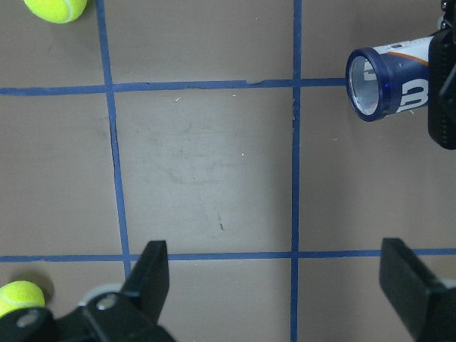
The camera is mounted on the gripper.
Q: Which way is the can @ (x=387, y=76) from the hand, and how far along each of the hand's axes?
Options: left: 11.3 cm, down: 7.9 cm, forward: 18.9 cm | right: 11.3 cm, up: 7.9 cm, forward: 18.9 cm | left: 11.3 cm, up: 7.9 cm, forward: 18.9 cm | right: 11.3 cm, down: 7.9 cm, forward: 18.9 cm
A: right: 11.3 cm, up: 7.9 cm, forward: 18.9 cm
